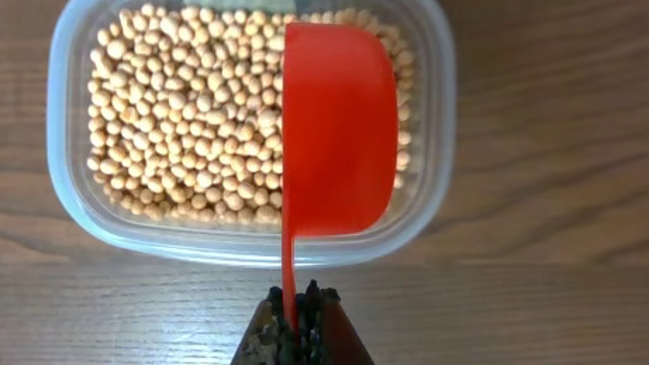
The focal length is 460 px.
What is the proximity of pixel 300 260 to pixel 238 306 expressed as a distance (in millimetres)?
88

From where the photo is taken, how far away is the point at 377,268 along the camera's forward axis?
25.0 centimetres

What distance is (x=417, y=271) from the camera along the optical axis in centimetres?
25.0

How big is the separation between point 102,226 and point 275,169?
0.074 meters

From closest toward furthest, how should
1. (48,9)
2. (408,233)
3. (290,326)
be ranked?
(290,326), (408,233), (48,9)

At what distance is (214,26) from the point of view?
194mm

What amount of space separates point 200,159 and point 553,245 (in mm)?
186

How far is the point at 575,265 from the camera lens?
249mm

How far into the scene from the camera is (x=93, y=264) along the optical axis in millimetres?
250

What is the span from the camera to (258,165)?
0.636 ft

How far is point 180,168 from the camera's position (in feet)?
0.628

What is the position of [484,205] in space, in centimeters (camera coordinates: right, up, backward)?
(8.4, -1.2, -24.8)

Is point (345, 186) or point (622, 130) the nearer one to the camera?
point (345, 186)

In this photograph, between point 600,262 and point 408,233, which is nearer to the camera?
point 408,233

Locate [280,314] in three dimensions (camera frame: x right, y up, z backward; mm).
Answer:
(-9, -25, -88)

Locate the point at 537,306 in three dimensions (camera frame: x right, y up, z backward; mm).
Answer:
(111, -65, -250)

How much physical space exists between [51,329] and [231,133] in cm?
17.0

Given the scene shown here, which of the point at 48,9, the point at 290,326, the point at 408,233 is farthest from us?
the point at 48,9

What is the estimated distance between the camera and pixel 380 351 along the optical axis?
0.826 feet

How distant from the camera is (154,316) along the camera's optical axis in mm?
252

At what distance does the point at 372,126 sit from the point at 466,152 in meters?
0.159

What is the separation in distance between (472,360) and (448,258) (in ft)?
0.182
